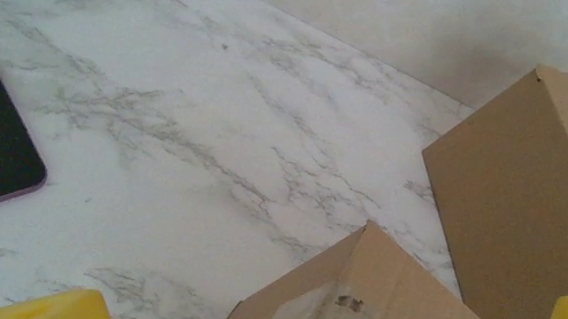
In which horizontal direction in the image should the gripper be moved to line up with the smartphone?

left

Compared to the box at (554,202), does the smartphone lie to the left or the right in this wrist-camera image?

left

